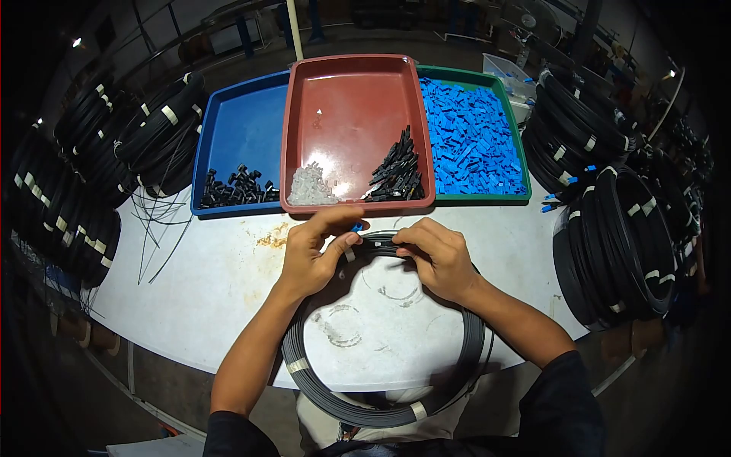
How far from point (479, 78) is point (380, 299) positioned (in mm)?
538

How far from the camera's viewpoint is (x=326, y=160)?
43.6 centimetres

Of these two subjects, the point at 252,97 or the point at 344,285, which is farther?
the point at 252,97

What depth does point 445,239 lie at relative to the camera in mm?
260

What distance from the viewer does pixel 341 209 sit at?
254mm

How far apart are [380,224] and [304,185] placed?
0.155m

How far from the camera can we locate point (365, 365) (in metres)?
0.297

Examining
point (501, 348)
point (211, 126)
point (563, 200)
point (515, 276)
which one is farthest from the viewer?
point (211, 126)

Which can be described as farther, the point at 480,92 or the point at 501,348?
the point at 480,92

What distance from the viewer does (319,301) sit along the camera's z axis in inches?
13.60

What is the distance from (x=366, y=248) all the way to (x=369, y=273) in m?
0.039

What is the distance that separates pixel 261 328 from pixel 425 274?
0.220 m

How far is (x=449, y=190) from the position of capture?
407 mm

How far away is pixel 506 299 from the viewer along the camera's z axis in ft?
0.888

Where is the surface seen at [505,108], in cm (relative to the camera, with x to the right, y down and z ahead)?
(33.1, -28.4, 41.5)

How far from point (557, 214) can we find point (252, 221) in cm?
65.4

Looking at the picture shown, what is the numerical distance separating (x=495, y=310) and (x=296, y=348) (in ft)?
0.892

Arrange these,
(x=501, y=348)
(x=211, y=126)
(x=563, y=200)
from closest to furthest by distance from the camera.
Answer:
1. (x=501, y=348)
2. (x=563, y=200)
3. (x=211, y=126)

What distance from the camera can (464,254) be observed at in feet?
0.845

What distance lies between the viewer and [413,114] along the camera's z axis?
41.9 centimetres

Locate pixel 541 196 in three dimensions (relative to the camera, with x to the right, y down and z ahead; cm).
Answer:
(41.1, -7.9, 42.2)

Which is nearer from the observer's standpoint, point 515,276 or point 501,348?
point 501,348

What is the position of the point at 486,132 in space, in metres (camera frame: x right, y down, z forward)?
(0.264, -0.210, 0.422)
